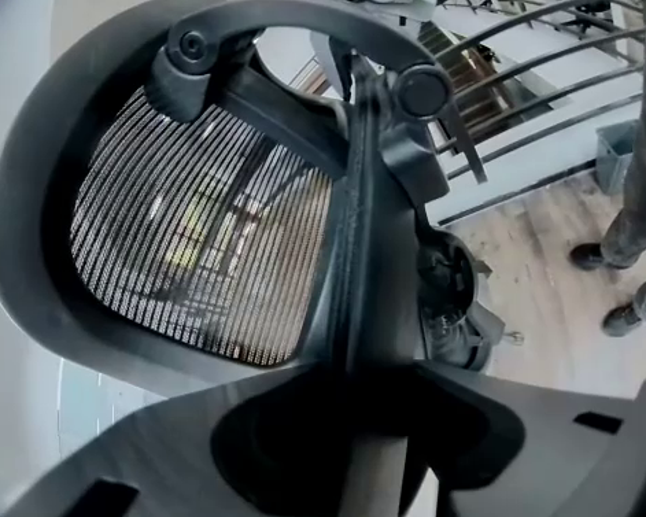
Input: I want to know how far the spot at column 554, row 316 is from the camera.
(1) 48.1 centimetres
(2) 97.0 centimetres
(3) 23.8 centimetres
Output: 1
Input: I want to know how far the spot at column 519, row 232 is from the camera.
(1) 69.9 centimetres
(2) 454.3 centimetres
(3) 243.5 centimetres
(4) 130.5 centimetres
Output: 1
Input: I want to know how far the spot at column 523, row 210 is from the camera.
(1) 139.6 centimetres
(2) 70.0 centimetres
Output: 2
